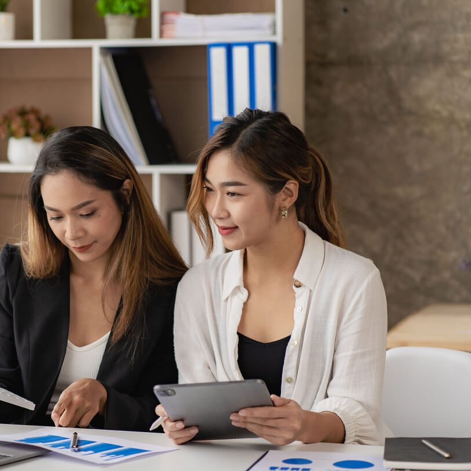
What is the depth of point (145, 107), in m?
5.531
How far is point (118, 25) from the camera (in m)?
5.487
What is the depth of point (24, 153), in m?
5.566
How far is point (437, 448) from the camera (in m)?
3.663
